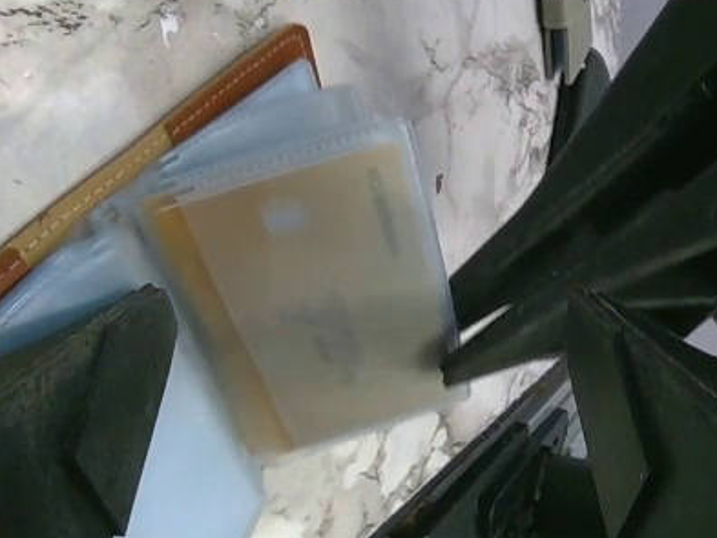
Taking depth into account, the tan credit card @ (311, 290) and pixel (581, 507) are 360mm apart.
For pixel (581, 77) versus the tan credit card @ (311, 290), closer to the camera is the tan credit card @ (311, 290).
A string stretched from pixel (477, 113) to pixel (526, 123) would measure 89mm.
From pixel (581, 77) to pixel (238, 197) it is 389mm.
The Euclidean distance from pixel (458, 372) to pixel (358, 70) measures 113mm.
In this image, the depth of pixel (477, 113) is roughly 345mm.
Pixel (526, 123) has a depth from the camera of 422mm.
